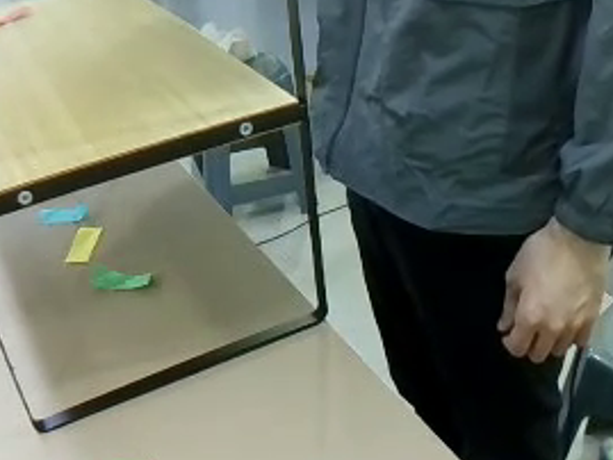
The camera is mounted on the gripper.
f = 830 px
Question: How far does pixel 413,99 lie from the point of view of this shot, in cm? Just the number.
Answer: 63.3

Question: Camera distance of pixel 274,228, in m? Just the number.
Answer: 2.344

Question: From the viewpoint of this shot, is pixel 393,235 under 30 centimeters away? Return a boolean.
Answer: false

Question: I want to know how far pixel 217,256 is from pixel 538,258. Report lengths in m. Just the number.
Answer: 0.247

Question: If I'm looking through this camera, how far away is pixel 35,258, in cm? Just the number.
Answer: 66.2

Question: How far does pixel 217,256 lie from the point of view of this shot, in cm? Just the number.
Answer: 64.3

